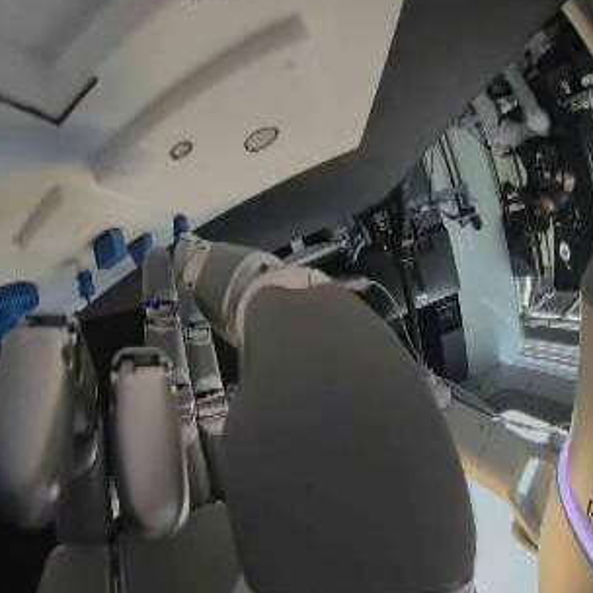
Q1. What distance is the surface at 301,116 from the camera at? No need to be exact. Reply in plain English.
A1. The surface at 301,116 sits 0.16 m from the camera.

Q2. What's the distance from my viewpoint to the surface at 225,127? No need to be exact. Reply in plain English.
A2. The camera is separated from the surface at 225,127 by 0.13 m.

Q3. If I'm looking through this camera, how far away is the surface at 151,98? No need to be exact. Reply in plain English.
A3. Along the camera's viewing axis, the surface at 151,98 is 0.09 m out.

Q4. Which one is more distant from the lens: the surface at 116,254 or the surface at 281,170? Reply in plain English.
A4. Of the surface at 116,254 and the surface at 281,170, the more distant from the viewpoint is the surface at 281,170.

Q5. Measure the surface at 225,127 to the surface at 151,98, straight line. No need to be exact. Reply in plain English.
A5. Measured point to point, the surface at 225,127 and the surface at 151,98 are 0.05 m apart.

